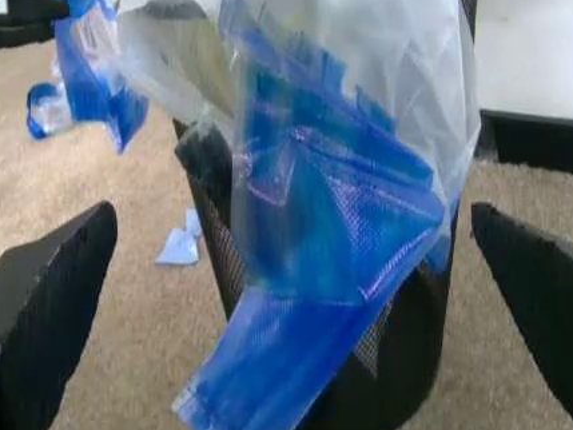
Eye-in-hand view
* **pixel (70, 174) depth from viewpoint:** 765 mm.
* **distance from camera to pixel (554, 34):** 494 mm.
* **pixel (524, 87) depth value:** 531 mm.
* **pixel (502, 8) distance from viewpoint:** 507 mm.
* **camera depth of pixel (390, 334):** 312 mm.
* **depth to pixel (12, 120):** 1017 mm.
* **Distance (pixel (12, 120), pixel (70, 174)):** 398 mm.
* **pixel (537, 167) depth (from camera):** 547 mm.
